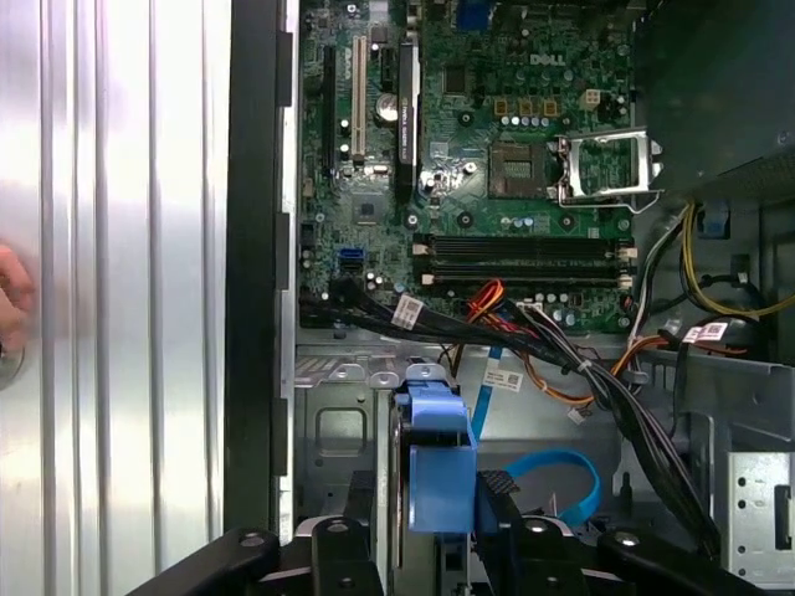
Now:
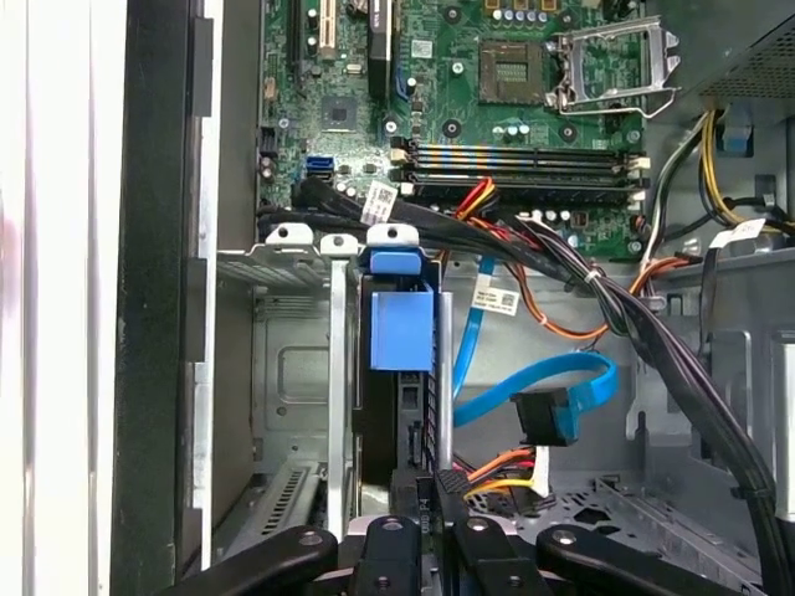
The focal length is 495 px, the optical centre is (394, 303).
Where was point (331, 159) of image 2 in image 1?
[361, 250]
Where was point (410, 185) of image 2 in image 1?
[430, 277]
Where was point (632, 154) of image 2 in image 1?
[622, 243]
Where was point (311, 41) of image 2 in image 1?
[343, 148]
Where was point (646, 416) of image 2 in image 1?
[630, 476]
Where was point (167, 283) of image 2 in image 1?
[260, 420]
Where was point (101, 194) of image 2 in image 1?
[161, 276]
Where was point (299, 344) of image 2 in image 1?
[334, 406]
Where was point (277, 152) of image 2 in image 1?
[315, 243]
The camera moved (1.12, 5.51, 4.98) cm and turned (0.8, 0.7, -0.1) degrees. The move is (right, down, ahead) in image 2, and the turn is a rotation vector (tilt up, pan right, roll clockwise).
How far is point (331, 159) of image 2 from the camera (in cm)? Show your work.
Same point in image 1: (361, 250)
Lens distortion: small
Without the rotation = (361, 250) rotated by (-0.8, -0.7, 0.1) degrees = (355, 257)
Disparity in y = 257 - 159 = 98 px
Pixels from centre = 257 - 303 = -46 px
Depth = (focal length * move down - pixels from centre * move ahead) / disparity = (495 * 5.51 - (-46) * 4.98) / 98 = (2727.45 - (-229.08)) / 98 = 2956.53 / 98 = 30.2 cm
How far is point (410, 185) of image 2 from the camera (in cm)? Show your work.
Same point in image 1: (430, 277)
Lens distortion: small
Without the rotation = (430, 277) rotated by (-0.8, -0.7, 0.1) degrees = (424, 284)
Disparity in y = 284 - 185 = 99 px
Pixels from centre = 284 - 303 = -19 px
Depth = (focal length * move down - pixels from centre * move ahead) / disparity = (495 * 5.51 - (-19) * 4.98) / 99 = (2727.45 - (-94.62)) / 99 = 2822.07 / 99 = 28.5 cm
